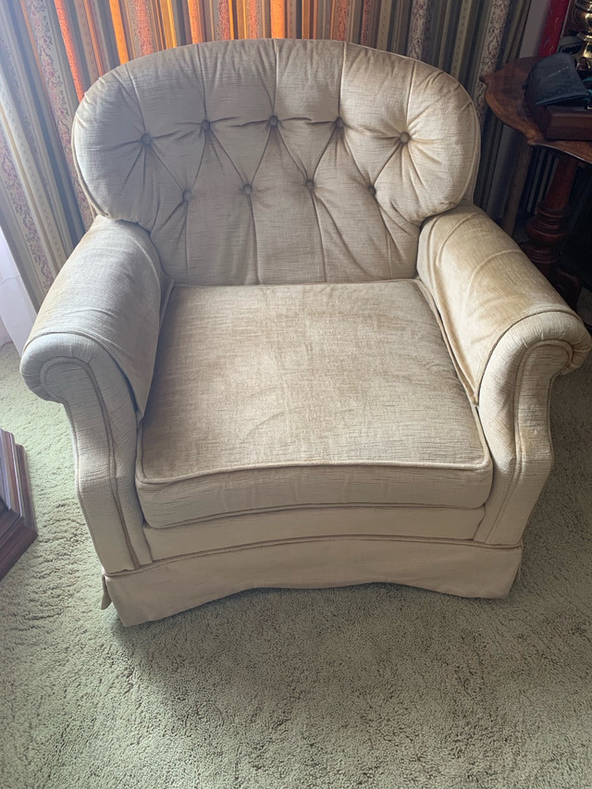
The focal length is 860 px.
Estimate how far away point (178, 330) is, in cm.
153.5
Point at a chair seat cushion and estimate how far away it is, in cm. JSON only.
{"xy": [305, 404], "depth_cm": 137.5}
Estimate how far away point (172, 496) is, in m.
1.304
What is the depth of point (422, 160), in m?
1.580
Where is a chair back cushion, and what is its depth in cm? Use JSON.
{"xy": [278, 158], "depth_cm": 163.5}
